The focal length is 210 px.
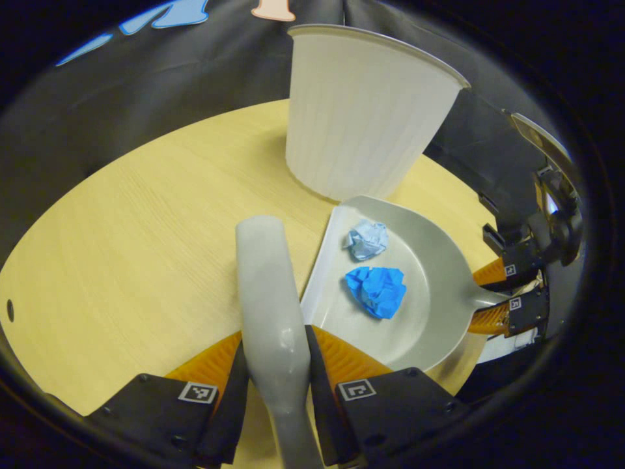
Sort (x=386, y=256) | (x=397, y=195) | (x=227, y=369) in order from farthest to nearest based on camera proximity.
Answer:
(x=397, y=195) → (x=386, y=256) → (x=227, y=369)

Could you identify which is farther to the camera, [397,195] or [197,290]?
[397,195]

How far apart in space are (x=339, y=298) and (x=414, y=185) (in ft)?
1.058

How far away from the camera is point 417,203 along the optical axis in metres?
0.361

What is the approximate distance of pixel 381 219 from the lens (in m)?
0.284

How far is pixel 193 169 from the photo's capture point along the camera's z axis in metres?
0.296

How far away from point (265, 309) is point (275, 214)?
0.587 ft

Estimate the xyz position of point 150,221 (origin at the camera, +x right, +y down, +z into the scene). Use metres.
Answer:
(-0.216, -0.021, 0.218)

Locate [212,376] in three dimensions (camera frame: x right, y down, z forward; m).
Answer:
(-0.044, 0.078, 0.069)

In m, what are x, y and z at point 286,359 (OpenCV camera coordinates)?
(-0.011, 0.077, 0.094)

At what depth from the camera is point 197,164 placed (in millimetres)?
306

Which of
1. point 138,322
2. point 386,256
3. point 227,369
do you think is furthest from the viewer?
point 386,256

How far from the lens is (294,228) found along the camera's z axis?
0.263m

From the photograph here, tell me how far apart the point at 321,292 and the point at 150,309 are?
189mm

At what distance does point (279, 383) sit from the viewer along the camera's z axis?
0.085 m

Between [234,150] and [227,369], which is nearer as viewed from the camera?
[227,369]

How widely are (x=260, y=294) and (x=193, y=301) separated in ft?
0.373

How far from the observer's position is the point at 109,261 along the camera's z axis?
0.166 m

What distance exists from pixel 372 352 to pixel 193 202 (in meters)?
0.314

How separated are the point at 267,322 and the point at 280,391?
1.92 inches

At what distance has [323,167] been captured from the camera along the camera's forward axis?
10.18 inches

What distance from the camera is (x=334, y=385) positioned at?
7.0 cm

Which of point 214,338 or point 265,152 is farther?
point 265,152
